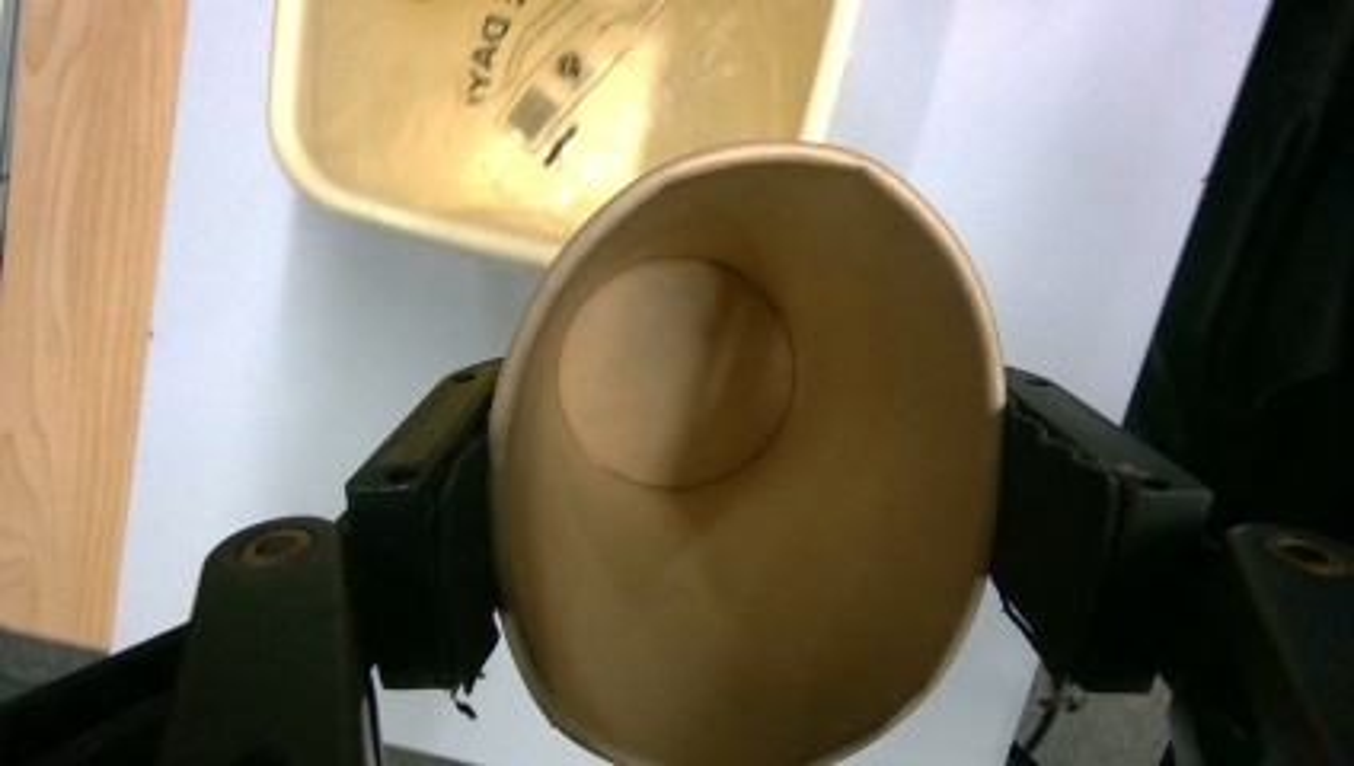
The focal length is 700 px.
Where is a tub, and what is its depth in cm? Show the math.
Pixel: (343, 193)
Opposite edges: (273, 132), (825, 132)
Apparent size = 825 - 273 = 552 px
Real size: about 15.8 cm
Distance = focal length * real size / apparent size = 700 * 15.8 / 552 = 20.0 cm
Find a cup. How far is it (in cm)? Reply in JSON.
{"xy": [742, 480], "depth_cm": 16.3}
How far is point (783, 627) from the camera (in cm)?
10.6
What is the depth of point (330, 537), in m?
0.068
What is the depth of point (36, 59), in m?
0.354
